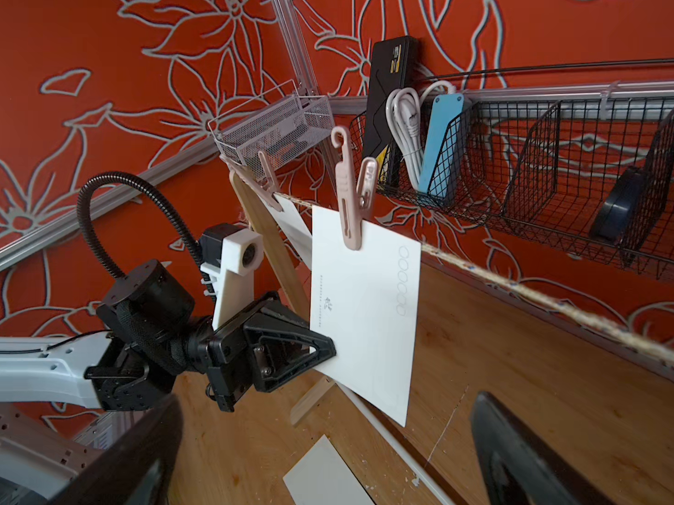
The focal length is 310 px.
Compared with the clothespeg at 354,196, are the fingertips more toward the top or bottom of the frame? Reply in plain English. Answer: The fingertips are closer to the bottom edge than the clothespeg at 354,196.
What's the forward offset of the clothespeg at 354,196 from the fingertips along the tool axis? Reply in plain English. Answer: Ignoring sideways offset, the clothespeg at 354,196 is ahead of the fingertips along the tool axis by 0.120 m.
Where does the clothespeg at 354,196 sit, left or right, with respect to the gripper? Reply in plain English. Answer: In the photo, the clothespeg at 354,196 is found to the right of the gripper.
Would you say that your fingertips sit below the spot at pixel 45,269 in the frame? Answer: Yes.
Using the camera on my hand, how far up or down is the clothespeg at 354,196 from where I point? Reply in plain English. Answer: The up/down move of the end effector in its own frame that lines it up with the clothespeg at 354,196 is 0.021 m up.
